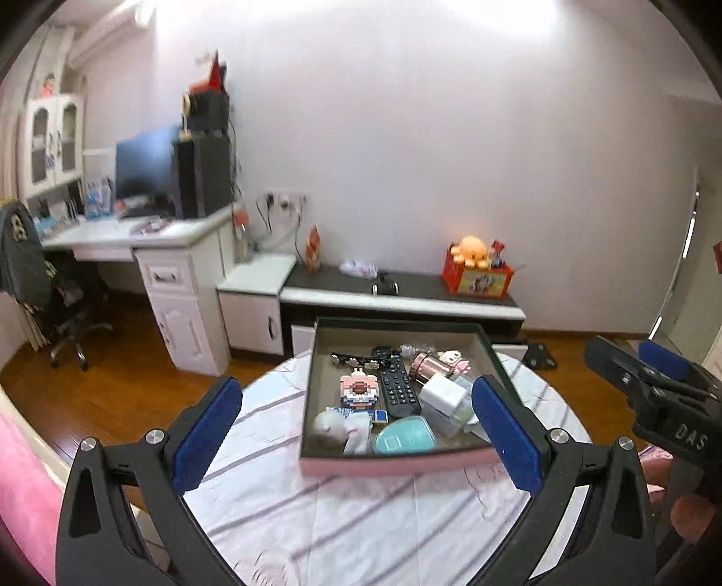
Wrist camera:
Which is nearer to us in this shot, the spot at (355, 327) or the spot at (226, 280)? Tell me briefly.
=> Looks like the spot at (355, 327).
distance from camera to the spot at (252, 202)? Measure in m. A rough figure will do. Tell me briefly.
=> Approximately 1.34 m.
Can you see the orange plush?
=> yep
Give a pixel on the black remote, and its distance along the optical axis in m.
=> (397, 386), 0.37 m
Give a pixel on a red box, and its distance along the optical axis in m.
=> (479, 277), 1.29 m
